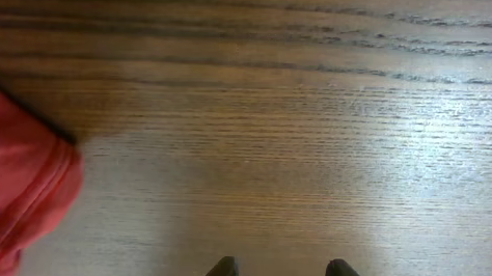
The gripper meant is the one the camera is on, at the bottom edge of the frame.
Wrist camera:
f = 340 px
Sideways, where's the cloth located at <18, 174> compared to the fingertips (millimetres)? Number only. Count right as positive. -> -107
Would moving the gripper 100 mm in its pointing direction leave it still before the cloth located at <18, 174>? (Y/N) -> N
